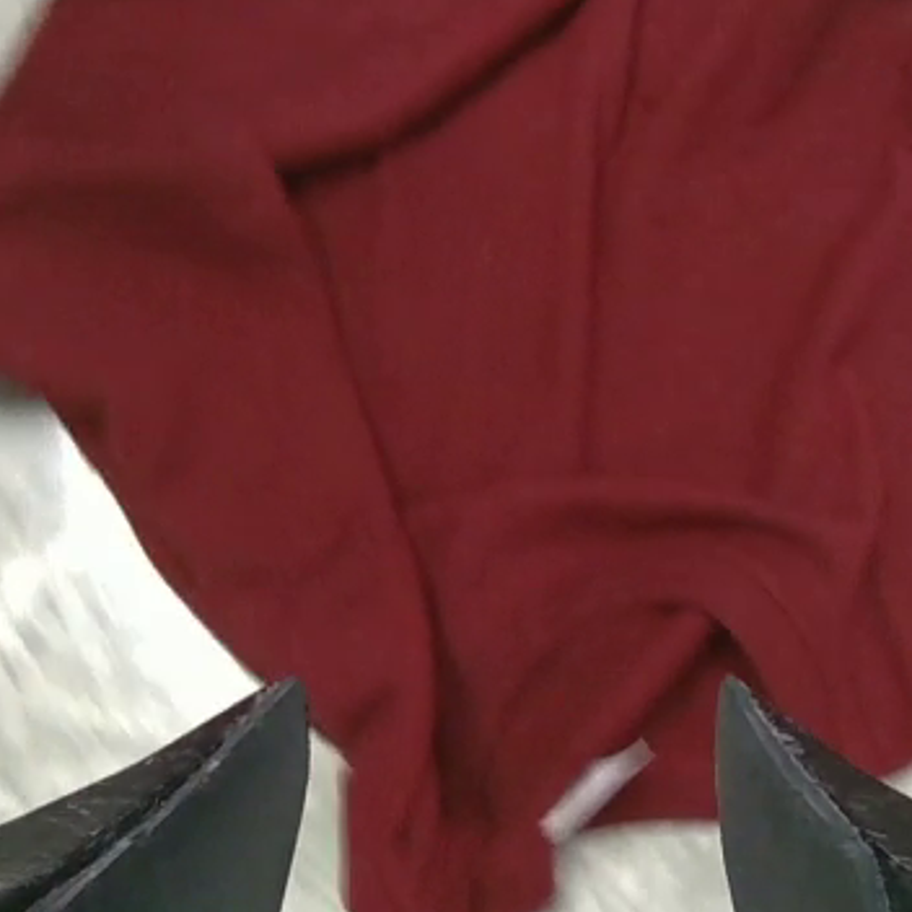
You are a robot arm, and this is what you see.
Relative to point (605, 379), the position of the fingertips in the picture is lower.
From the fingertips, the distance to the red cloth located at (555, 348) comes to 24 cm.
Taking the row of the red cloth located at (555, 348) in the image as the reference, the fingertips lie below it.
